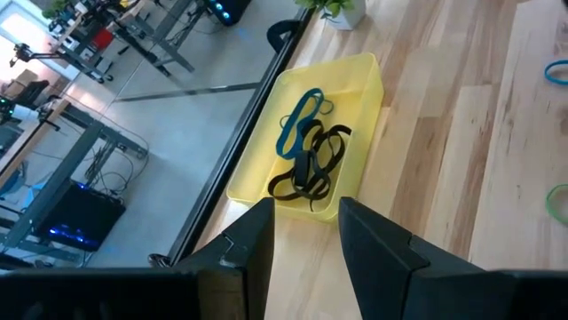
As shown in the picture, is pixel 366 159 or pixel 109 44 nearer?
pixel 366 159

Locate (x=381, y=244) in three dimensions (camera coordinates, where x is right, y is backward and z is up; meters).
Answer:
(0.024, -0.071, -0.020)

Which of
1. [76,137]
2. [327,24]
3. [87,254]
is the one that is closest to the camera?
[327,24]

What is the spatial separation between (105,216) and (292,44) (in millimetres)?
2839

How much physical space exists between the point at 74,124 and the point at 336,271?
3513mm

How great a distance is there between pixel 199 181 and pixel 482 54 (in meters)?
2.201

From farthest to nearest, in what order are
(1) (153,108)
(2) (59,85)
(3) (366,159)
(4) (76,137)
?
(2) (59,85)
(1) (153,108)
(4) (76,137)
(3) (366,159)

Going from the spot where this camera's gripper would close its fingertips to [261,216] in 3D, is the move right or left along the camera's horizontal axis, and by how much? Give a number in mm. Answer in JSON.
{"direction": "left", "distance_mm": 17}

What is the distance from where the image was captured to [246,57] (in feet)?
9.833

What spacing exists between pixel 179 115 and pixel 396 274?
340.7cm

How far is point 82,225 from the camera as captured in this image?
265.0 centimetres

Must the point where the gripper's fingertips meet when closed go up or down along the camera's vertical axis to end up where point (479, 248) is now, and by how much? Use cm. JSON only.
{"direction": "down", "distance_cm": 6.7}

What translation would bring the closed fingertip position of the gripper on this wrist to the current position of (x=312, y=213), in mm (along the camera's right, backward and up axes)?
(23, -241, -44)

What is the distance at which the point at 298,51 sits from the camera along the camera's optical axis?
660 mm

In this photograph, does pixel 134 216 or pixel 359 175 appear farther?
pixel 134 216

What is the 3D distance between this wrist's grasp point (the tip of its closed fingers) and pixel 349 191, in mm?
272

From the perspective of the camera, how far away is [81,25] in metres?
3.885

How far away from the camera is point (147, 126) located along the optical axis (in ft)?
11.675

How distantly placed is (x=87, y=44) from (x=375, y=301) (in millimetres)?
5308

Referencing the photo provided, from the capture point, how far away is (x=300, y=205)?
0.433 metres

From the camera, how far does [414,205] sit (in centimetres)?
34.0

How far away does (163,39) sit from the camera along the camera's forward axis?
3.441 meters

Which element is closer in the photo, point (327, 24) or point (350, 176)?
point (350, 176)

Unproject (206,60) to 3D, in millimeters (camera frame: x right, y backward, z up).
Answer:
(-993, -3577, 1263)

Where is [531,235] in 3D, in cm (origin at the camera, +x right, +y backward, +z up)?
(23.0, -26.6, -6.8)

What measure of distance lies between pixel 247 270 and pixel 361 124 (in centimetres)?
36.0

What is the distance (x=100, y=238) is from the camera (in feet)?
9.063
